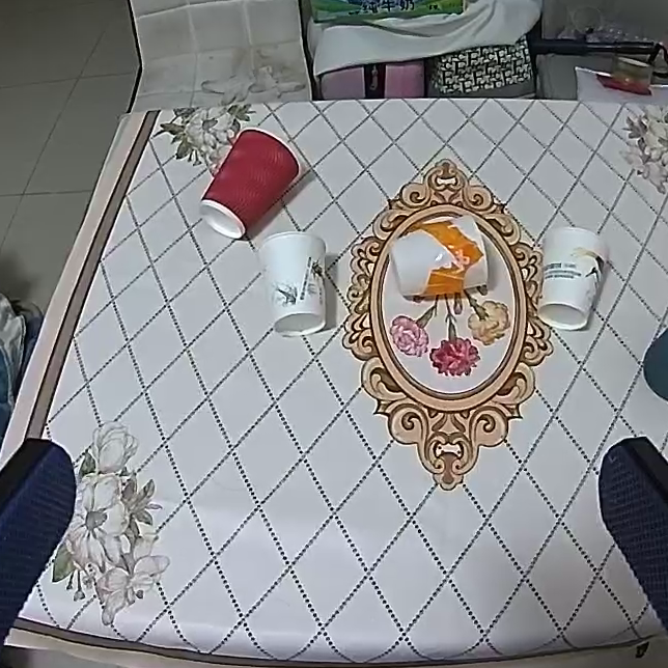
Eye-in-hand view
**If air were blown at the orange-and-white paper cup at (x=440, y=258) from the photo's middle outward, which way would the orange-and-white paper cup at (x=440, y=258) be pushed, right or left? Answer in JSON.**
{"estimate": "right"}

**Someone behind the camera has a finger on the ornate gold medallion. Should I tell them to slide it right or left to reach the red ribbed paper cup at (x=249, y=181)? Answer in JSON.**
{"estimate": "left"}

**Listing the orange-and-white paper cup at (x=440, y=258) and the red ribbed paper cup at (x=249, y=181) by position from left to right, someone accidentally reversed the order. Which ended up last, the red ribbed paper cup at (x=249, y=181) or the orange-and-white paper cup at (x=440, y=258)? Answer in JSON.**
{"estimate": "the red ribbed paper cup"}

**If you cut the picture in two and binned the half without the ornate gold medallion, which half, left or right, did you bin? Answer in JSON.**
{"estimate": "left"}

**Suppose the image is mirrored top-to-bottom; is the ornate gold medallion then positioned higher in it than the orange-and-white paper cup at (x=440, y=258)? Answer in JSON.**
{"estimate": "yes"}

